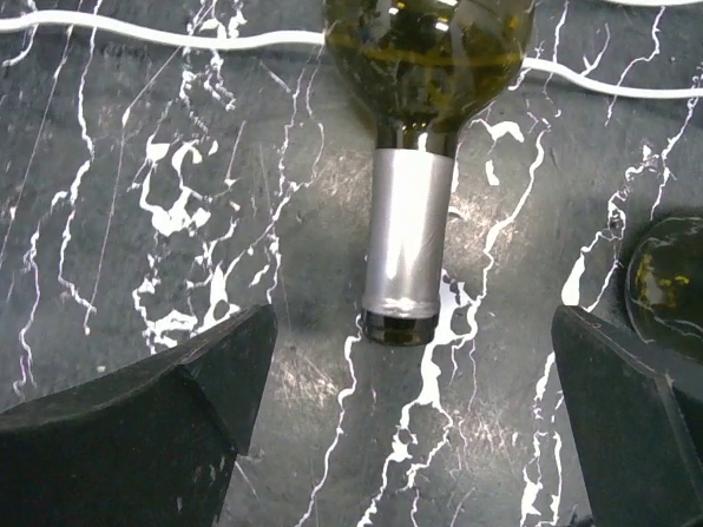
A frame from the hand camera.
[INFO] the bottle seen at (427, 19) L-R distance from jaws: Right: 0.5 centimeters.
[INFO] the bottle seen at (427, 19) forward distance from tips along the gripper's axis: 7.5 centimeters.
